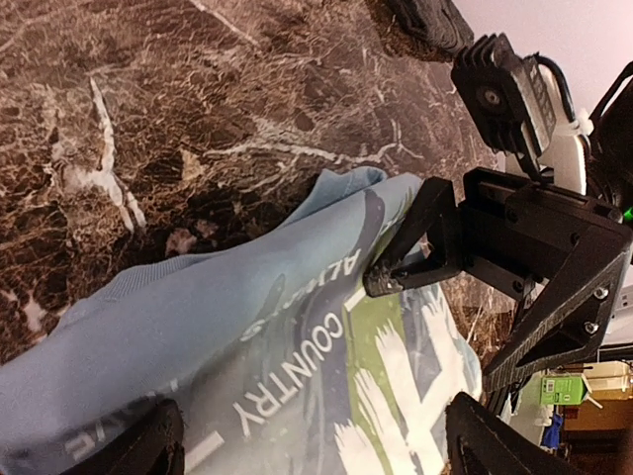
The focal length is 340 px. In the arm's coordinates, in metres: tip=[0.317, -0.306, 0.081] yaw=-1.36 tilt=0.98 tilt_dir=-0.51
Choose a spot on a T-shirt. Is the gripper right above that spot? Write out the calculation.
T-shirt: at (295, 373)
Going straight down, the gripper lands at: (257, 402)
Gap right in the picture ≈ 0.018 m
Gap up in the picture ≈ 0.009 m
Picture right, in the arm's axes = (cos(yaw), sin(yaw)) = (cos(-1.36), sin(-1.36)) = (0.209, -0.978)
Picture up, in the arm's axes = (-sin(yaw), cos(yaw)) = (0.978, 0.209)
Move = gap right × picture right + gap up × picture up = 0.018 × (0.209, -0.978) + 0.009 × (0.978, 0.209) = (0.013, -0.016) m
Target = tip + move = (0.317, -0.306) + (0.013, -0.016) = (0.330, -0.322) m
Distance to move = √(0.013² + (-0.016)²) = 0.021 m
Lined up (within 0.02 m)? 0.021 ≥ 0.02, so no
